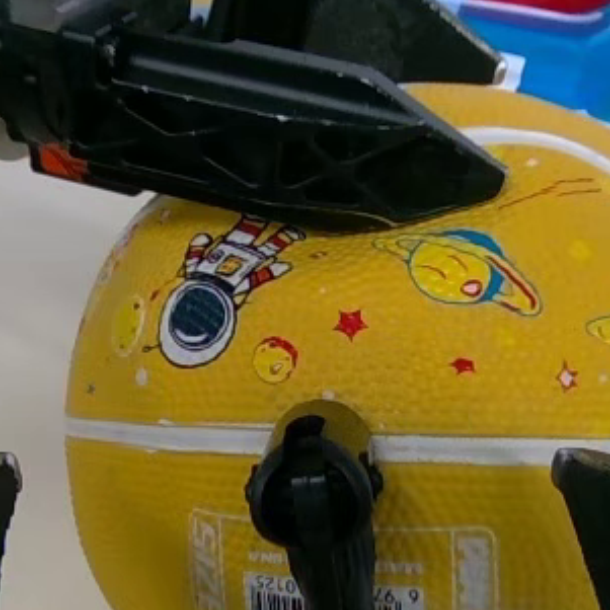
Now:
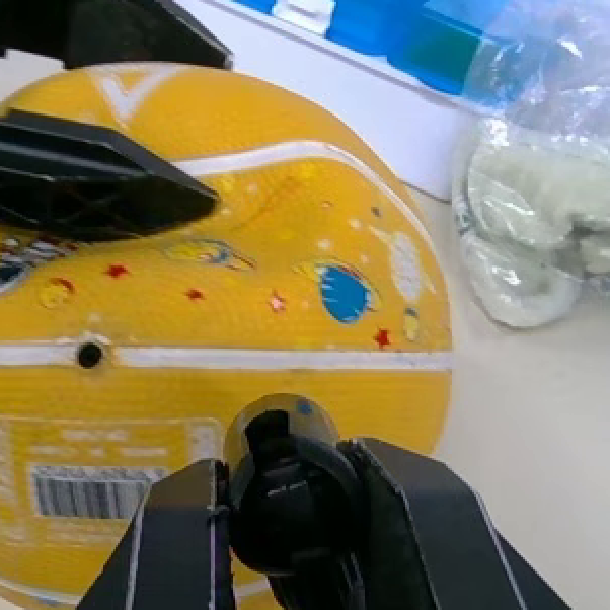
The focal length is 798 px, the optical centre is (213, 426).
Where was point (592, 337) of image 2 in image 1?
out of view
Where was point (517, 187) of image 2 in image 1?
out of view
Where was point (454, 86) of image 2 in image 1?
out of view
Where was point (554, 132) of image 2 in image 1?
out of view
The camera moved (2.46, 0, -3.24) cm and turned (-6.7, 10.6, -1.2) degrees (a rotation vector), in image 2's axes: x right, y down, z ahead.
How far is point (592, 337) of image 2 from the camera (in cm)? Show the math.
In image 1: out of view, so can't triangulate
Depth by eye ~ 42.6 cm
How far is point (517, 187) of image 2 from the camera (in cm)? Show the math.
In image 1: out of view, so can't triangulate
Depth by eye ~ 41.0 cm
